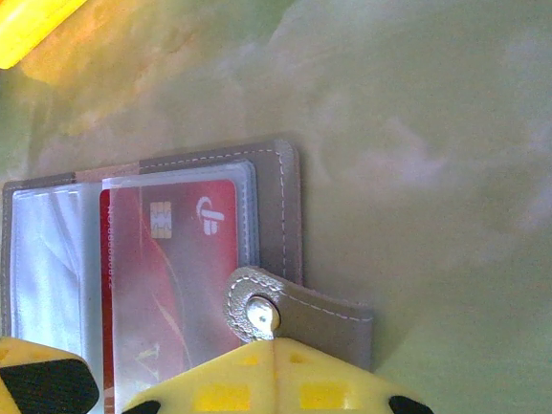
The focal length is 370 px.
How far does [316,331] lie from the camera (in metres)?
0.085

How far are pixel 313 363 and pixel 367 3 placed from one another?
0.083m

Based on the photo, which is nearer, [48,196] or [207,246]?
[207,246]

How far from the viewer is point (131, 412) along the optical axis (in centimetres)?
6.0

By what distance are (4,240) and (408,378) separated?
193 millimetres

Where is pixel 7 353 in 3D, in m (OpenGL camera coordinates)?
(-0.082, -0.045, -0.110)

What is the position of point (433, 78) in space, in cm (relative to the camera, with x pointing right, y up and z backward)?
(3.4, 2.8, -8.1)

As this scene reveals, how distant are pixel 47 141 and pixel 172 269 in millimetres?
104

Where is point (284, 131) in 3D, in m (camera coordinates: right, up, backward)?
(0.002, 0.020, -0.101)

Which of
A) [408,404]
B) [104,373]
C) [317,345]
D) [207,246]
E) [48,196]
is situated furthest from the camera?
[48,196]

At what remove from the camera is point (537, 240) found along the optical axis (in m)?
0.071

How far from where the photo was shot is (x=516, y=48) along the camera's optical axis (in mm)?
74

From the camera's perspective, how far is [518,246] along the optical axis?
0.072 m

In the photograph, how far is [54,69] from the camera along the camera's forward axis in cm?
16.6

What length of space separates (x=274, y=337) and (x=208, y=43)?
89mm

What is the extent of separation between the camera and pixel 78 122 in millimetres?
154

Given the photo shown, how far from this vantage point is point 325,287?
9.2 centimetres

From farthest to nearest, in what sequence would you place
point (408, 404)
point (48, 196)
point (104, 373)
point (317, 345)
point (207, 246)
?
point (48, 196)
point (104, 373)
point (207, 246)
point (317, 345)
point (408, 404)

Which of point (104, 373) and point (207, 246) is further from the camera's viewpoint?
point (104, 373)

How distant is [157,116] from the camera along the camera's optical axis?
12.8 cm

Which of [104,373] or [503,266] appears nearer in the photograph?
[503,266]

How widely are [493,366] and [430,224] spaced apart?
0.100 ft

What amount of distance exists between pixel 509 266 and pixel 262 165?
2.46 inches
